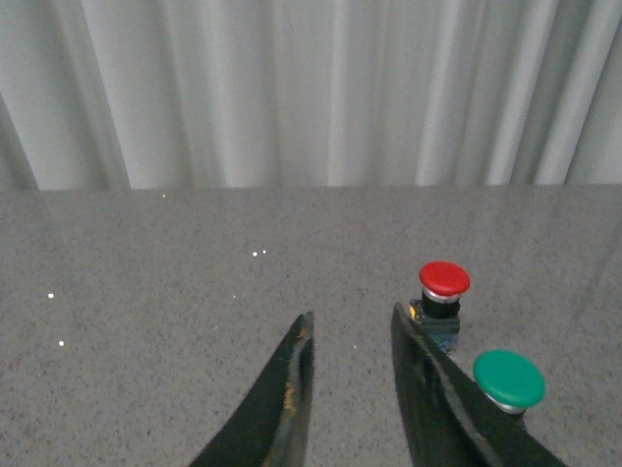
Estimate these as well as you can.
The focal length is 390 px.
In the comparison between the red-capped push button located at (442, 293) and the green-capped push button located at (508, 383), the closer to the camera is the green-capped push button.
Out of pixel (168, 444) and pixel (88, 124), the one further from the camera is pixel (88, 124).
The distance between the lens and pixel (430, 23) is fifty-one centimetres.
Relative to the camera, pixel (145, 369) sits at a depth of thirty-two centimetres.
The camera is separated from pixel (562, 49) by fifty-four centimetres.
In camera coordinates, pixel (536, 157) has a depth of sixty-three centimetres.
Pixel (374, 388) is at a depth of thirty centimetres.
